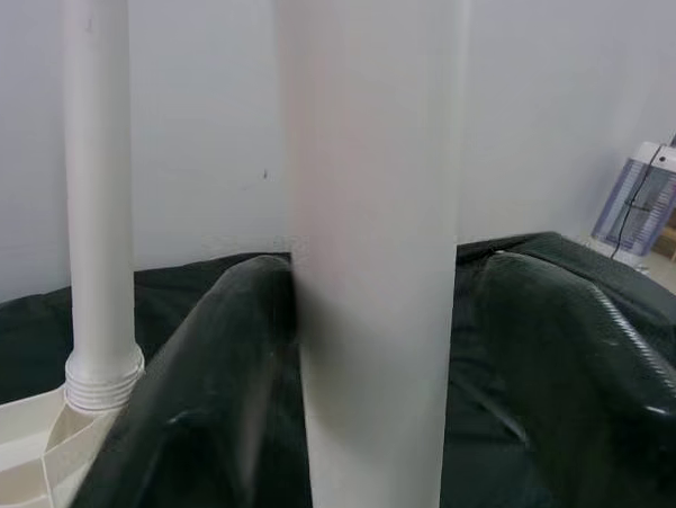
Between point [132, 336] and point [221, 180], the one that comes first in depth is point [132, 336].
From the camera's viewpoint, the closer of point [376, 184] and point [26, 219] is point [376, 184].
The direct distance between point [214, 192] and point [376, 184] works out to 572 mm.
